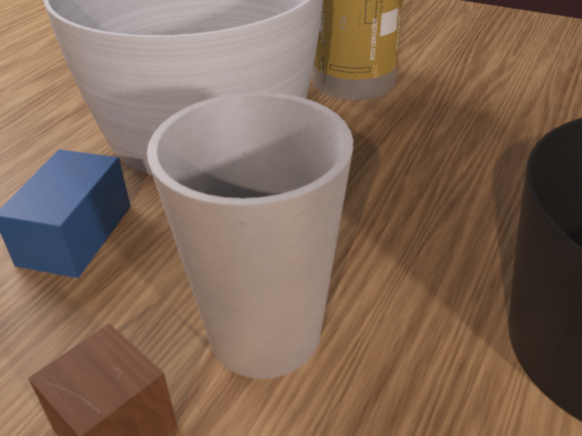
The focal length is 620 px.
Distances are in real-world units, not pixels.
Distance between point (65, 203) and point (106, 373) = 10.1 cm
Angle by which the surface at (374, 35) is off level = 90 degrees
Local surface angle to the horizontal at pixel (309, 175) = 84 degrees
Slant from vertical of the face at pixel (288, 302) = 6 degrees
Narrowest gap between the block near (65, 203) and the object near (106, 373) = 6.4 cm
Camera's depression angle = 40 degrees
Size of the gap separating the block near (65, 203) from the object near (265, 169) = 6.7 cm
